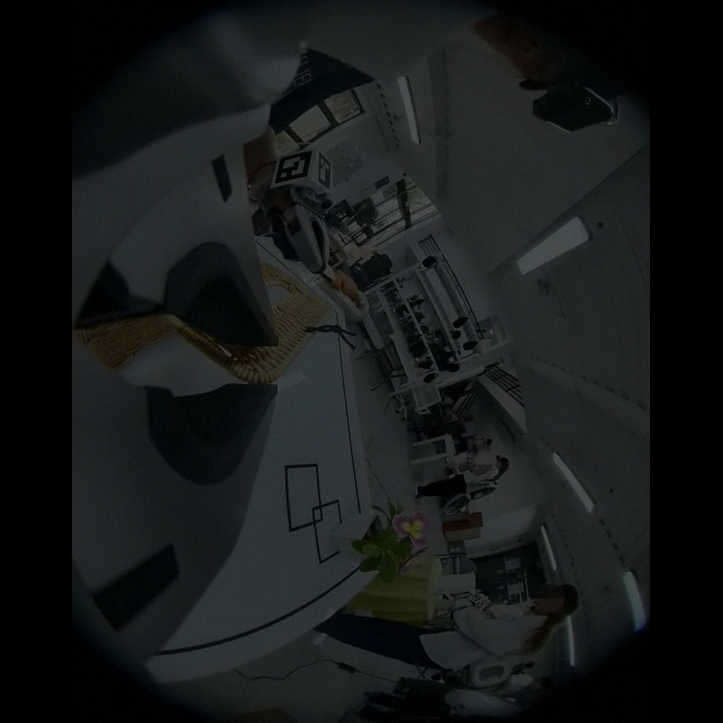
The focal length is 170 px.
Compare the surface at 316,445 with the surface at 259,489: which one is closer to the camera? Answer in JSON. {"value": "surface at 259,489"}
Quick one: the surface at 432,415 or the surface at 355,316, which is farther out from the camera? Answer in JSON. {"value": "surface at 432,415"}
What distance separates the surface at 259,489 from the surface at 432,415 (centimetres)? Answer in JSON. {"value_cm": 403}
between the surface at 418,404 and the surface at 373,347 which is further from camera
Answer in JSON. {"value": "surface at 373,347"}
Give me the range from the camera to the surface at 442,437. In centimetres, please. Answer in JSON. {"value_cm": 302}
